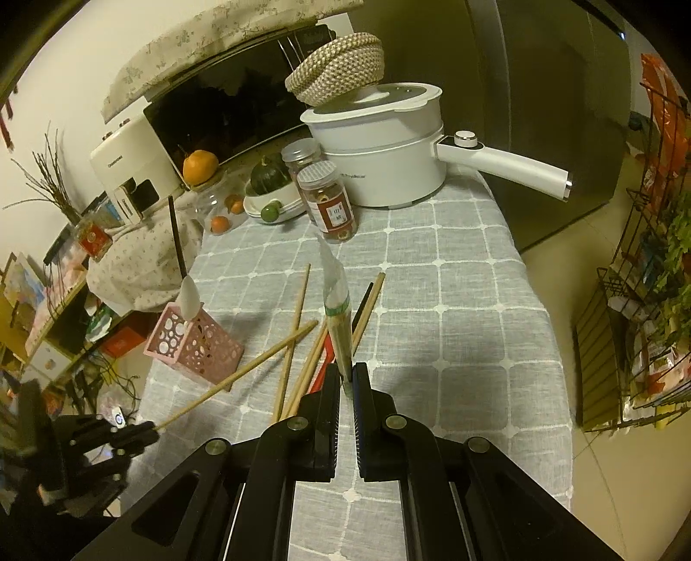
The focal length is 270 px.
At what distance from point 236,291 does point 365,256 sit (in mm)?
210

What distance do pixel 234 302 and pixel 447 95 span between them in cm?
59.1

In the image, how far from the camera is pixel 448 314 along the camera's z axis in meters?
0.283

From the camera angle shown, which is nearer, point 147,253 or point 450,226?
point 450,226

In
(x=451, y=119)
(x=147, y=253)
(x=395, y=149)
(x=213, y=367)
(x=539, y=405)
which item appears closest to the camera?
(x=539, y=405)

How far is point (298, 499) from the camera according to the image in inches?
8.03

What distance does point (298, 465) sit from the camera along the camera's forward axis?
6.5cm

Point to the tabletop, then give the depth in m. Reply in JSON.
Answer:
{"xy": [475, 302], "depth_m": 0.280}

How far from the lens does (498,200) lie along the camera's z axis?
1.561 ft

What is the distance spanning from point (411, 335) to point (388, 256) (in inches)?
4.88

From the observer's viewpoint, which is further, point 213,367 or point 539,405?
point 213,367

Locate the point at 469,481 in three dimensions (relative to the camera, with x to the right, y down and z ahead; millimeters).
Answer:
(32, 47, 53)

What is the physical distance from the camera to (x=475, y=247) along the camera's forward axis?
323 millimetres

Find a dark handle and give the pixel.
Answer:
[178, 241]

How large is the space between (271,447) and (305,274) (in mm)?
326

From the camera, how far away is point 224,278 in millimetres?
430

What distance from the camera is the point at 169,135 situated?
39.8cm

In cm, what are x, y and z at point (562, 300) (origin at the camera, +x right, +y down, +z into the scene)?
(57.4, -0.8, 53.7)

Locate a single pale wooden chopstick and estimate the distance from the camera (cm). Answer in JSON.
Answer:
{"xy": [245, 367], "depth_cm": 30.5}

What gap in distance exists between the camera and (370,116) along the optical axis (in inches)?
10.87

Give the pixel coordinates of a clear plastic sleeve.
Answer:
(337, 311)

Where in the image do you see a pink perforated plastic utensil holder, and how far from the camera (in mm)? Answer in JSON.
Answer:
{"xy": [194, 345], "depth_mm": 250}
